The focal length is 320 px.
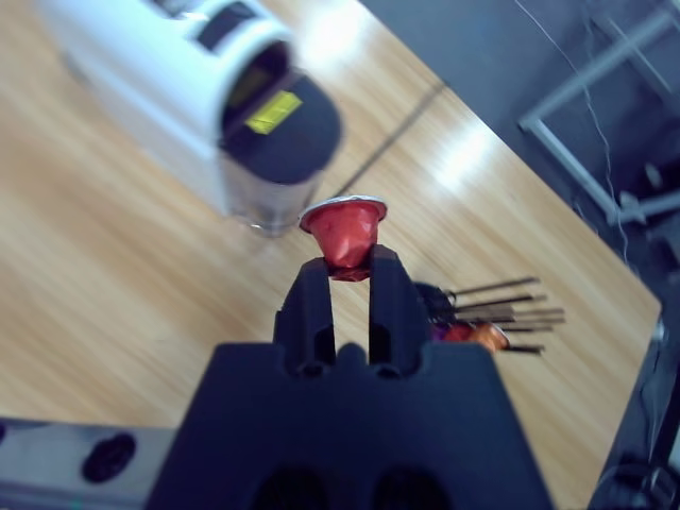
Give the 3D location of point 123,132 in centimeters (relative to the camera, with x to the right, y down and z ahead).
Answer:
(-27.1, -16.6, 37.6)

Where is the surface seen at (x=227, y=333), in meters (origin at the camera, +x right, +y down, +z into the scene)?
(-0.143, 0.074, 0.371)

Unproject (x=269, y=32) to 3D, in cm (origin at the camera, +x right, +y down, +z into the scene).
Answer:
(-5.3, -15.9, 21.0)

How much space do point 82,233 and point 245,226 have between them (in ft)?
0.568

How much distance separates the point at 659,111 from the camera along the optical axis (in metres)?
2.096

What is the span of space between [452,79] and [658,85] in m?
1.809

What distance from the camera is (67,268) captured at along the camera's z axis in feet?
1.098

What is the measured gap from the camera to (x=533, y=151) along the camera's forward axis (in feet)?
5.375

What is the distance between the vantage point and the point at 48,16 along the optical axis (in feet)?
0.751

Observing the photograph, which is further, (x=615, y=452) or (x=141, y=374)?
(x=615, y=452)

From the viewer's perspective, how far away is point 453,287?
1.554 feet

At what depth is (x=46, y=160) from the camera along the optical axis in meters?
0.345

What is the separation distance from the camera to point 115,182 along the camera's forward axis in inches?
14.31

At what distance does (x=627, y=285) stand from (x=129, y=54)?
791 mm

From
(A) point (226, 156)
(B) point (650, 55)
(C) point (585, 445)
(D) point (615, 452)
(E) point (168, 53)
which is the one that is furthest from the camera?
(B) point (650, 55)

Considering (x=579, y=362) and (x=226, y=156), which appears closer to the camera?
(x=226, y=156)

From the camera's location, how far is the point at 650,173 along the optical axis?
70.94 inches

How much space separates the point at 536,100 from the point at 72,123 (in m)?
2.052

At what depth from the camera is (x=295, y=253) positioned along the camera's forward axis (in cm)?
41.2

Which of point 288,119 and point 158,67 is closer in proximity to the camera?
point 158,67

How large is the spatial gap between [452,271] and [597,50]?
99.92 inches

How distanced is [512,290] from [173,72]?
51.0 cm

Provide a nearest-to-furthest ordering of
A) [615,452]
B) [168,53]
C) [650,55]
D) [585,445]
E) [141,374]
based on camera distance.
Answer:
[168,53] → [141,374] → [585,445] → [615,452] → [650,55]
